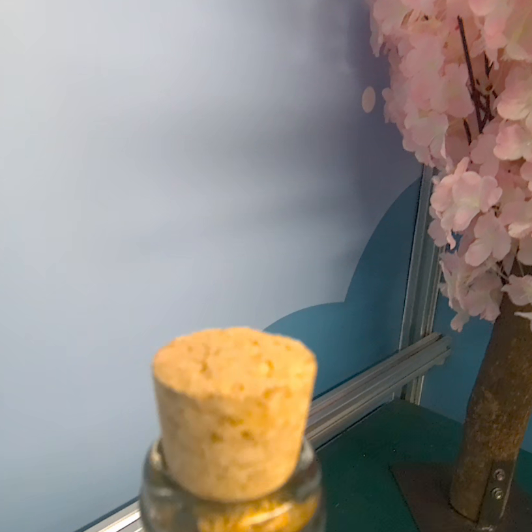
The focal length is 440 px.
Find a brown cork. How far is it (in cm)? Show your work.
Position in the image: (235, 379)
Endpoints: (160, 419), (308, 410)
Size in pixels = √((308 - 160)² + (419 - 410)²) = 148 px
Physical size ≈ 1.9 cm
Depth = focal length · physical size / size in pixels = 440 · 1.9 / 148 = 5.6 cm
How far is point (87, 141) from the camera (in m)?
0.307
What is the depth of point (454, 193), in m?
0.354
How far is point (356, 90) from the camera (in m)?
0.471
